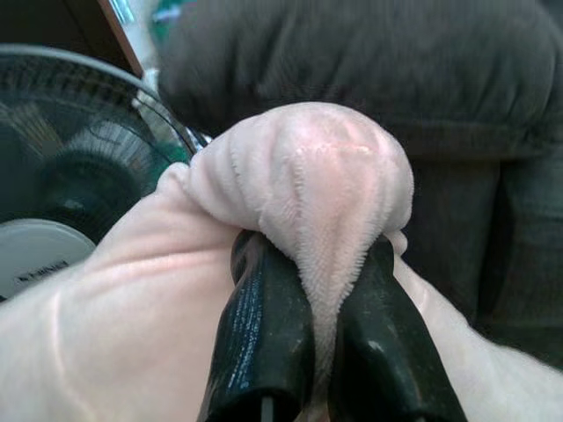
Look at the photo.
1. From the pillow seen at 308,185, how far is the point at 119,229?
0.088 meters
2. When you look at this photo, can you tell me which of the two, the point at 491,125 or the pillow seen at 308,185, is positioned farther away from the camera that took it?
the point at 491,125
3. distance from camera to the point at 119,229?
0.125 meters
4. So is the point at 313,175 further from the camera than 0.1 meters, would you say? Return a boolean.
false
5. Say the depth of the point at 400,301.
0.059 meters
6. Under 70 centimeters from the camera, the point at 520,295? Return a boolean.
true
